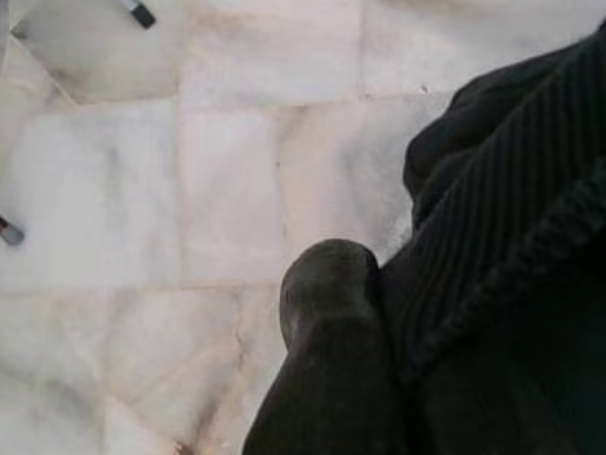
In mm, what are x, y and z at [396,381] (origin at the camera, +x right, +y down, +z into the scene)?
(9, 16, 62)

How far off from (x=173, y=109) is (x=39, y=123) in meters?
0.22

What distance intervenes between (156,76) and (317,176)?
0.979 feet

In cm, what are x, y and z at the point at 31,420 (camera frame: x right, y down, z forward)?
(-36.6, 26.1, 84.8)

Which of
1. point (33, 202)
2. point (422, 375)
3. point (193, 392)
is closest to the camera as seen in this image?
point (422, 375)

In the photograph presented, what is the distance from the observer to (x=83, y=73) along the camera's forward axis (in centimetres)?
96.7

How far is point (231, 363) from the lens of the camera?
79.5cm

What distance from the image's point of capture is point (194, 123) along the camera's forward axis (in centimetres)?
89.5

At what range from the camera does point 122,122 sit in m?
0.93

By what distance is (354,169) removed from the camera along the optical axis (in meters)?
0.82

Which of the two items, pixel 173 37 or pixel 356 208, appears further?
pixel 173 37

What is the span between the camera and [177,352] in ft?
2.68

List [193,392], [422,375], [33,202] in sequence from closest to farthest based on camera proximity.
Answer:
[422,375], [193,392], [33,202]

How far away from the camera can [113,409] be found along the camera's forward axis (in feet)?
2.69

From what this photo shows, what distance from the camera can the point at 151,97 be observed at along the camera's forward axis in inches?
36.41

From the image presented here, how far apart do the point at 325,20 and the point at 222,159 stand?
24.2cm

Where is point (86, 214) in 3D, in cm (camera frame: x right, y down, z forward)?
(-30.6, -1.8, 90.3)

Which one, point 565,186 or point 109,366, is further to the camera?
point 109,366

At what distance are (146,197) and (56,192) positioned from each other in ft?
0.48

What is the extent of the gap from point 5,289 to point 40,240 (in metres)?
0.09

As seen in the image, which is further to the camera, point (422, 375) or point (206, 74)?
point (206, 74)

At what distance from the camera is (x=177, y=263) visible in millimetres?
848

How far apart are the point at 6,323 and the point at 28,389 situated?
101 mm
